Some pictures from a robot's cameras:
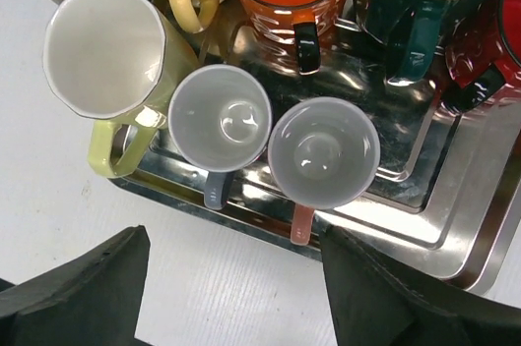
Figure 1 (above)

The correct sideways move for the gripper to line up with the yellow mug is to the left.
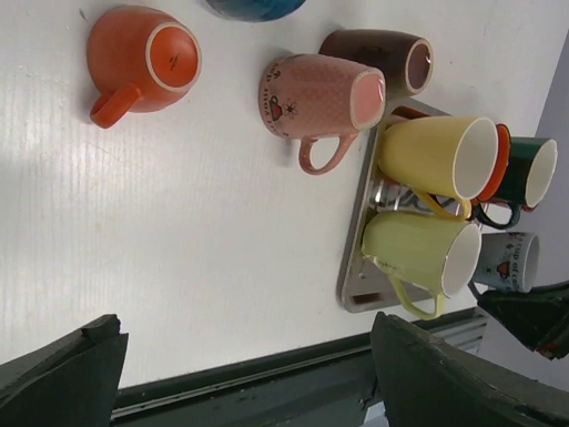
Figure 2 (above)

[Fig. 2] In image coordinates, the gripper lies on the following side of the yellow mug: left.
